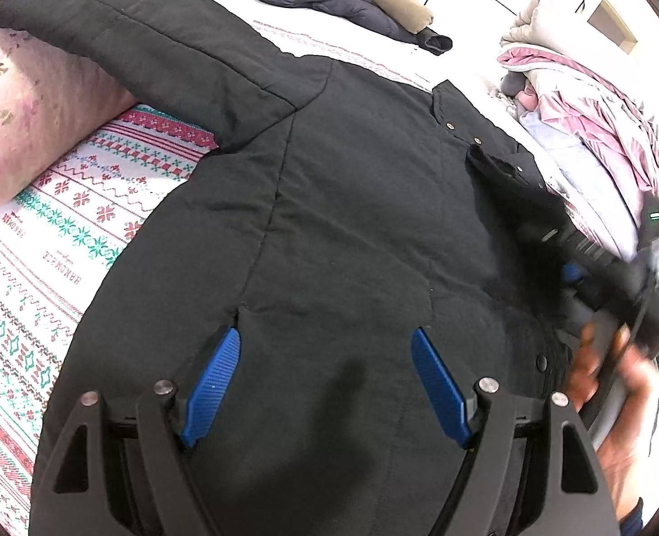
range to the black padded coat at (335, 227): 16.8 cm.
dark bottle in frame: False.
